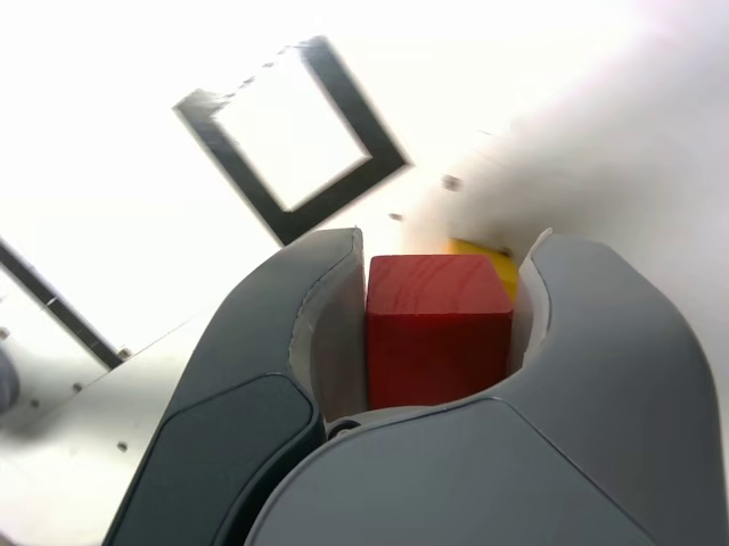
The z-distance from the camera to pixel [384, 181] is 26.4 cm.
The image puts pixel [173, 323] at a depth of 32.6 cm.
The actual distance between pixel [81, 370] and pixel [595, 155] is close to 40.0 cm.
The depth gap between pixel [251, 302] and the farther pixel [595, 155] is 15.0 cm.
Comparing pixel [81, 370] with pixel [598, 214], the object at greater depth is pixel [81, 370].
